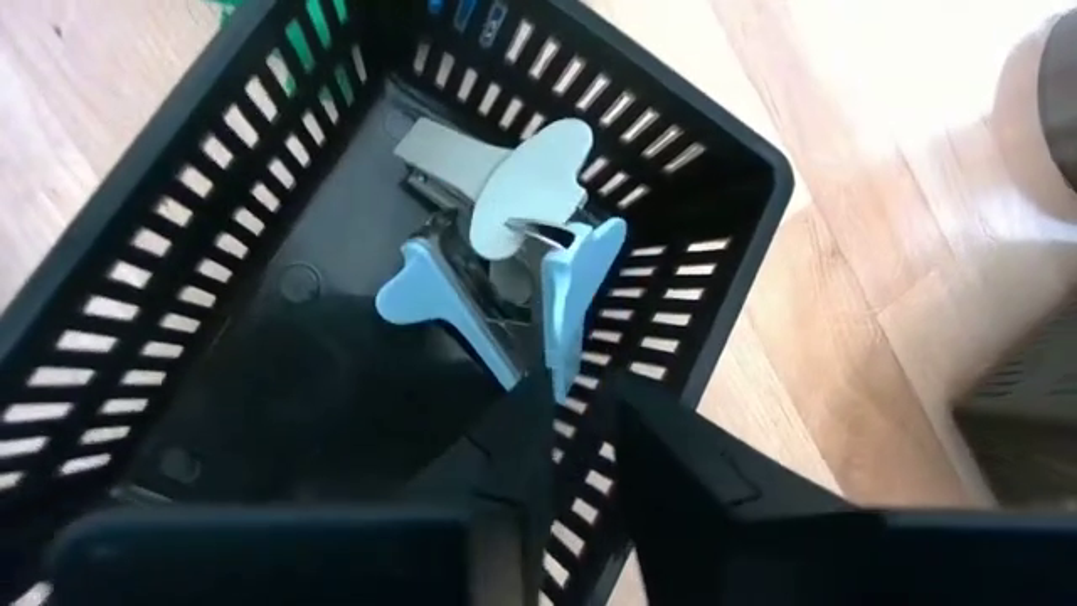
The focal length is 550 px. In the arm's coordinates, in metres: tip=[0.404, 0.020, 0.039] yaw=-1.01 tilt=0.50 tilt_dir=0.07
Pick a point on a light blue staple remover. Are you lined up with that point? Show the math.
Light blue staple remover: at (569, 300)
Where the gripper would land: (528, 380)
Gap right in the image ≈ -0.002 m
Gap up in the image ≈ 0.020 m
Image right, in the arm's axes = (cos(yaw), sin(yaw)) = (cos(-1.01), sin(-1.01)) = (0.532, -0.847)
Image up, in the arm's axes = (-sin(yaw), cos(yaw)) = (0.847, 0.532)
Move = gap right × image right + gap up × image up = -0.002 × (0.532, -0.847) + 0.020 × (0.847, 0.532) = (0.016, 0.012) m
Target = tip + move = (0.404, 0.020) + (0.016, 0.012) = (0.420, 0.032) m
Distance to move = √(0.016² + 0.012²) = 0.02000 m
Lined up (within 0.02 m)? 0.02000 ≥ 0.02, so no
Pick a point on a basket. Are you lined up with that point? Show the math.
Basket: at (169, 288)
Where the gripper would land: (528, 380)
Gap right in the image ≈ -0.083 m
Gap up in the image ≈ 0.022 m
Image right, in the arm's axes = (cos(yaw), sin(yaw)) = (cos(-1.01), sin(-1.01)) = (0.532, -0.847)
Image up, in the arm's axes = (-sin(yaw), cos(yaw)) = (0.847, 0.532)
Move = gap right × image right + gap up × image up = -0.083 × (0.532, -0.847) + 0.022 × (0.847, 0.532) = (-0.026, 0.082) m
Target = tip + move = (0.404, 0.020) + (-0.026, 0.082) = (0.378, 0.102) m
Distance to move = √((-0.026)² + 0.082²) = 0.086 m
Lined up (within 0.02 m)? 0.086 ≥ 0.02, so no
